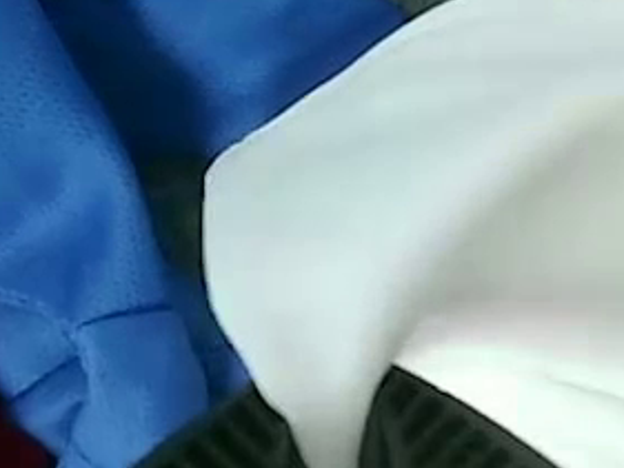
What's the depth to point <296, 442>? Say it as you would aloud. Twelve centimetres
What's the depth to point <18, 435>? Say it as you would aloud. Eighteen centimetres
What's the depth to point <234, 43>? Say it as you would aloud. Eighteen centimetres
